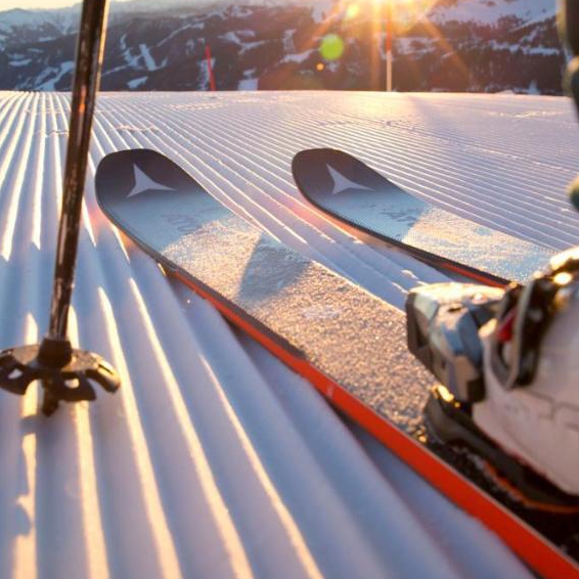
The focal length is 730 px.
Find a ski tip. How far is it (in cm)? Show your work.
Pixel: (138, 177)
Opposite edges: (94, 179), (197, 182)
Size in pixels = √((197 − 94)² + (182 − 179)²) = 103 px
Physical size ≈ 12.6 cm
Depth = focal length × physical size ÷ size in pixels = 730 × 12.6 ÷ 103 = 89.3 cm
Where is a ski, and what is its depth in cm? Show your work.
Pixel: (411, 221)
Opposite edges: (294, 166), (531, 273)
Size in pixels = √((531 − 294)² + (273 − 166)²) = 260 px
Physical size ≈ 28.6 cm
Depth = focal length × physical size ÷ size in pixels = 730 × 28.6 ÷ 260 = 80.3 cm
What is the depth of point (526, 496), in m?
0.372
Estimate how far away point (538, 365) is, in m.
0.331
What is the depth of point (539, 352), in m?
0.332
